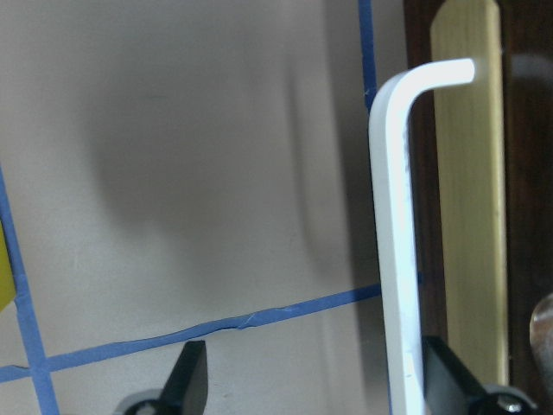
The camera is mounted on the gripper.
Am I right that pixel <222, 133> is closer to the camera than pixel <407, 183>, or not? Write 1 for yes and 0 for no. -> 0
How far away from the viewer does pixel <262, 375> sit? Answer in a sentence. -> The camera is 0.292 metres from pixel <262, 375>.
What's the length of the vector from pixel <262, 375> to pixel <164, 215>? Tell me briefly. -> 0.136 metres or so.
